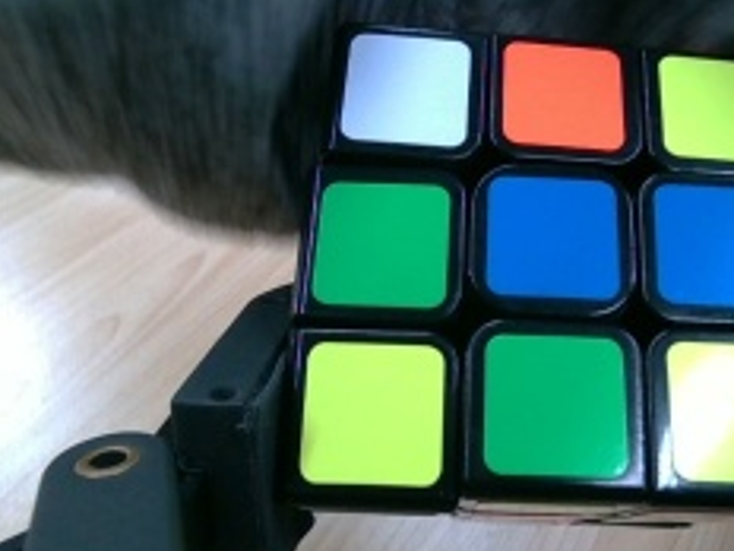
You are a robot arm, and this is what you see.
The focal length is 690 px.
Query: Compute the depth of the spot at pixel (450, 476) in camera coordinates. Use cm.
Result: 7.5 cm
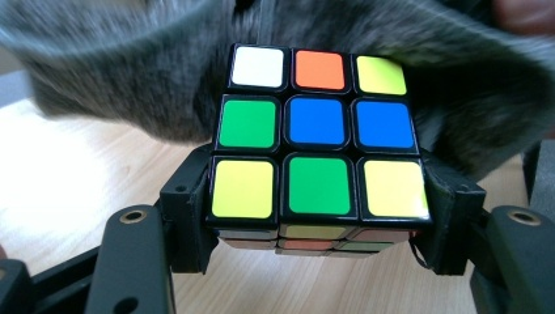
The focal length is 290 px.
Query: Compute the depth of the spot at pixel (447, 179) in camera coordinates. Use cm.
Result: 7.6 cm
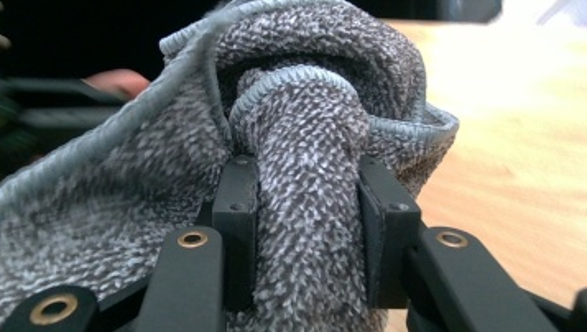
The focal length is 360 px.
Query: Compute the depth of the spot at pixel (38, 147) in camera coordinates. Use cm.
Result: 15.1 cm
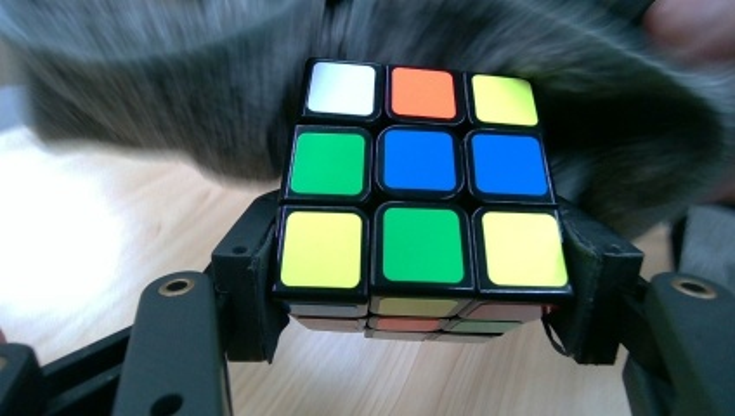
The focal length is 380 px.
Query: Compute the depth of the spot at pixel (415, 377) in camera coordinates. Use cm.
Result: 19.9 cm
